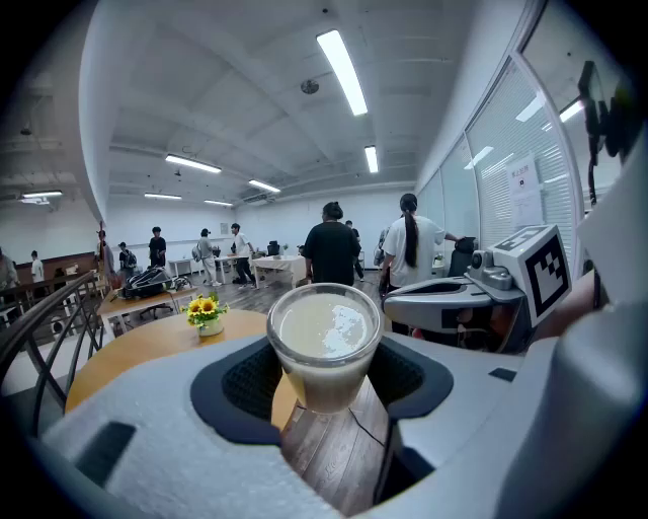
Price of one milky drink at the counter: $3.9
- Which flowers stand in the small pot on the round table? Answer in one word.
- Sunflowers
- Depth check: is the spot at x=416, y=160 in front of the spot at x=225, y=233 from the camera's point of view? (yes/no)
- yes
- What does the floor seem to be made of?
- Wood or wood-look planks
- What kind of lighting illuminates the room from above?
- Bright white ceiling lights
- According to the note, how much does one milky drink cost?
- $3.9
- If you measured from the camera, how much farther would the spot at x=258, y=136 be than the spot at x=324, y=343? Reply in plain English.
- That's about 8.9 ft.
